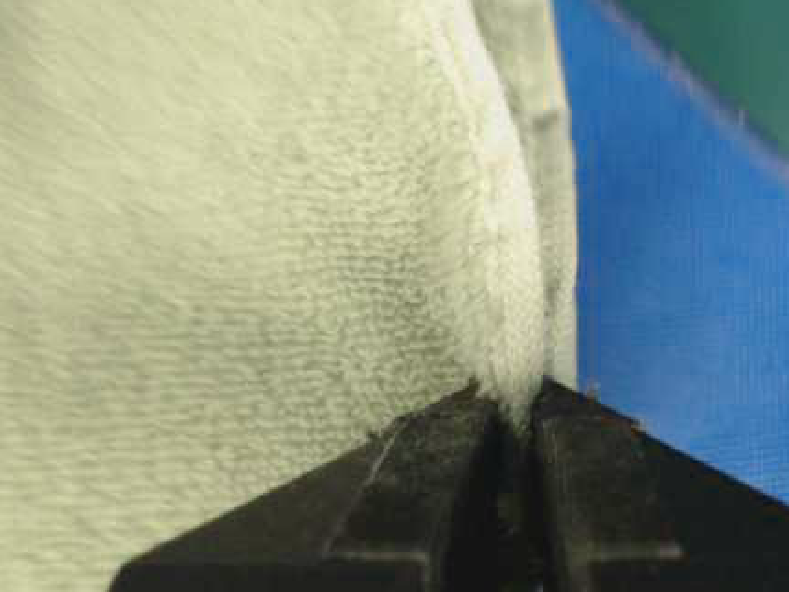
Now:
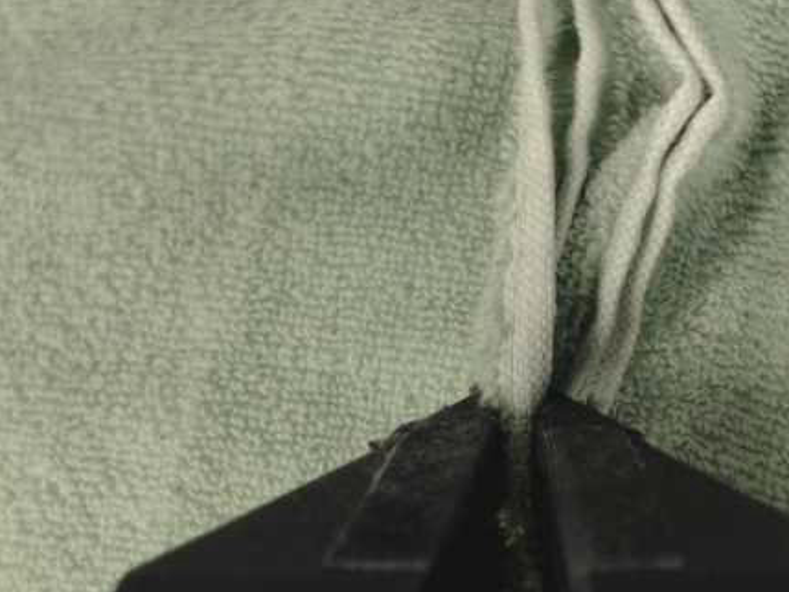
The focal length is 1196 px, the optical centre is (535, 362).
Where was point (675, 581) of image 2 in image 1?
on the gripper
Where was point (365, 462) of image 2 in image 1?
on the gripper
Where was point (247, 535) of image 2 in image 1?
on the gripper
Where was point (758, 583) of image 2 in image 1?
on the gripper
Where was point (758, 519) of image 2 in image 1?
on the gripper
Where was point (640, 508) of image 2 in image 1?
on the gripper
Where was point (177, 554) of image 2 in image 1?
on the gripper
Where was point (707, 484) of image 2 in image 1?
on the gripper
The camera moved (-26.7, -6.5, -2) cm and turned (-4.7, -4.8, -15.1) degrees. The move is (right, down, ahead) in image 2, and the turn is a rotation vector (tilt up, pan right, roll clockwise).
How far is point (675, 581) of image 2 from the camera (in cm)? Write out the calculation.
Same point in image 1: it moves with the camera, so can't triangulate
Estimated depth: about 8.5 cm
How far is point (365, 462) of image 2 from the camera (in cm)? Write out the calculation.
Same point in image 1: it moves with the camera, so can't triangulate
Estimated depth: about 11.7 cm
